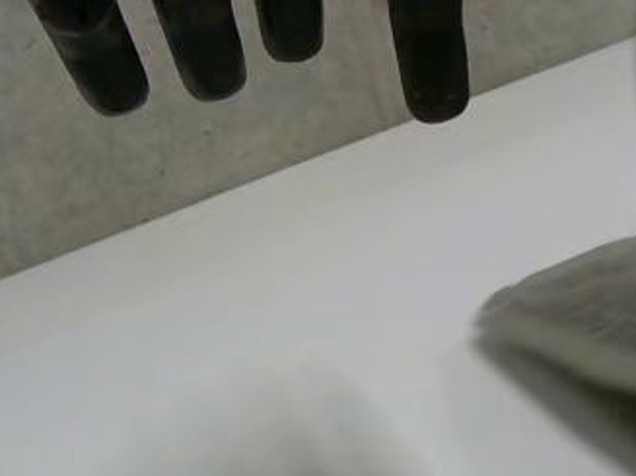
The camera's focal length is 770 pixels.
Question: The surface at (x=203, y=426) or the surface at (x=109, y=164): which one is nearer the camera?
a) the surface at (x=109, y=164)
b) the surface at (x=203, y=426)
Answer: b)

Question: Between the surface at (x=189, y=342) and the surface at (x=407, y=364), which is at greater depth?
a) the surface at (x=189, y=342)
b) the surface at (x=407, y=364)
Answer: a)

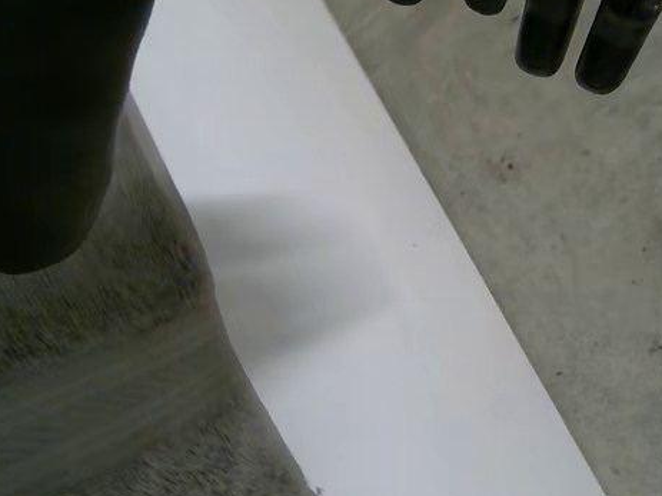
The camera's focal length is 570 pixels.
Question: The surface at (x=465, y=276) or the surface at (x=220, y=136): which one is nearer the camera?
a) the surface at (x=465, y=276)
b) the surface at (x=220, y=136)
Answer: b)

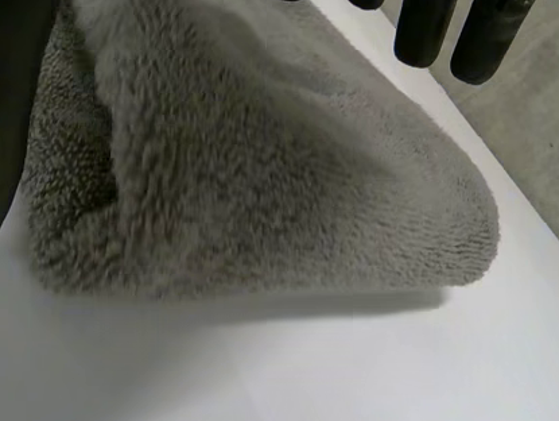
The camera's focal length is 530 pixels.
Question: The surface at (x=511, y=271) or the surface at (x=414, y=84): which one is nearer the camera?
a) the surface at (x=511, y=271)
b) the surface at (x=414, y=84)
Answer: a)

